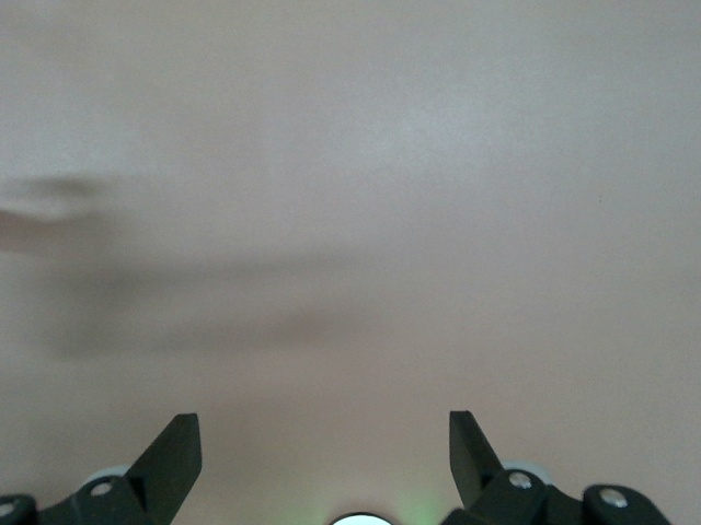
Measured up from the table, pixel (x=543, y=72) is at 0.0 cm.
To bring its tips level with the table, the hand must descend 47.4 cm.
